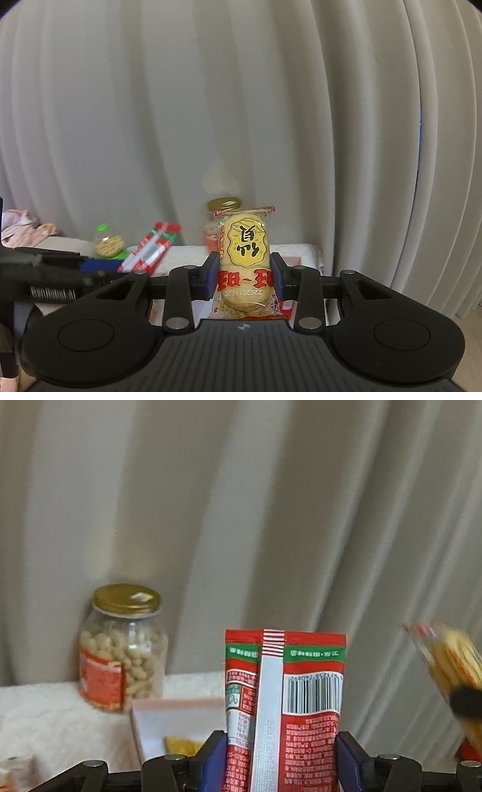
1. Looking at this photo, what's the depth of the yellow packet at pixel (184, 745)? Reply in plain English.
The yellow packet at pixel (184, 745) lies at roughly 410 millimeters from the camera.
2. How much farther away does the pink box at pixel (173, 720) sit than the red snack packet at pixel (285, 735)? Reply in plain English.
Behind the red snack packet at pixel (285, 735), at a greater camera distance, sits the pink box at pixel (173, 720), by 297 millimeters.
3. Estimate the camera's range to pixel (197, 564). Reply in plain English.
From where the picture was taken, pixel (197, 564) is about 499 millimeters away.
